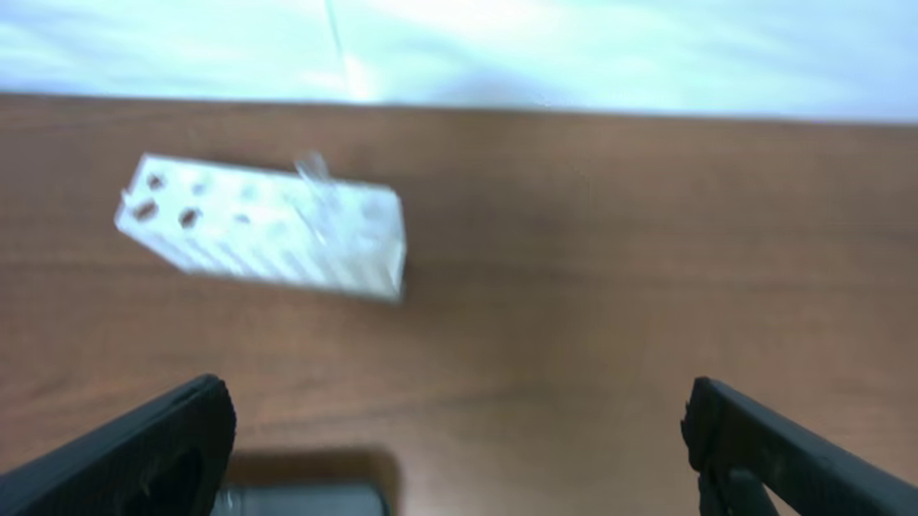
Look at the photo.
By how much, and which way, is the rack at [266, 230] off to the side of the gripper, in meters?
About 0.141 meters to the left, I think.

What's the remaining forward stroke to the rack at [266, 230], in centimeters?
The rack at [266, 230] is 19.4 centimeters ahead.

